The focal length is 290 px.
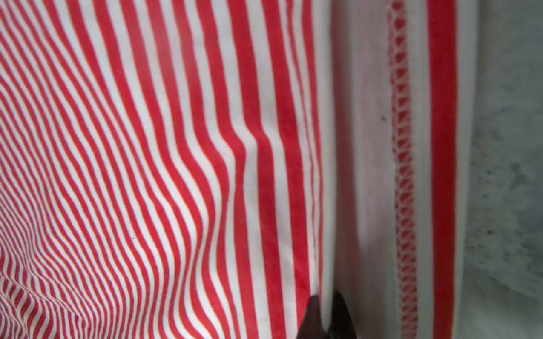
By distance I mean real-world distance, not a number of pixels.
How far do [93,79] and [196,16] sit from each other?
58mm

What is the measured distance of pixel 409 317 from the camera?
0.078 metres

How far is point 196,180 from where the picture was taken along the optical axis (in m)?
0.110

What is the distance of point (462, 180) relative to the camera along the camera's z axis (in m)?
0.058

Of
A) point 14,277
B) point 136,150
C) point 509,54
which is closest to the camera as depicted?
point 509,54

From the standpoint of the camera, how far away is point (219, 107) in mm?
90

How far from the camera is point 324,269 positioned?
8.4 centimetres

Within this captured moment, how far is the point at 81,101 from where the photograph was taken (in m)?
0.128

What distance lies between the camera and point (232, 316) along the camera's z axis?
0.132 metres

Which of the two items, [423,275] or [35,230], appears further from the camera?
[35,230]

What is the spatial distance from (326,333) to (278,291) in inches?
1.29

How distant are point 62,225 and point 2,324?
0.205 meters

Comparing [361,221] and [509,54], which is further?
[361,221]

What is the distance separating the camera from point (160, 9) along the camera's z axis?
8.7 cm

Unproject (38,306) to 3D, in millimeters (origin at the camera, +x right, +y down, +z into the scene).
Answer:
(-171, 95, 261)

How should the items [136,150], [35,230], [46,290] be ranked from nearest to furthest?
[136,150] < [35,230] < [46,290]

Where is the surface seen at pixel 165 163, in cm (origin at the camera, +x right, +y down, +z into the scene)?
(-3.7, -0.2, 11.6)

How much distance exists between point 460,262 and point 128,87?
4.55 inches

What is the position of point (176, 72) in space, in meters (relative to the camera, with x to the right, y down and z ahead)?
(-0.028, -0.028, 0.094)

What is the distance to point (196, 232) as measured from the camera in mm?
123

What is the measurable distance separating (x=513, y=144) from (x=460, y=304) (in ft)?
0.144

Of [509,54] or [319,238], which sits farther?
[319,238]

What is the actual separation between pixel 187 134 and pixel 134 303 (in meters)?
0.118
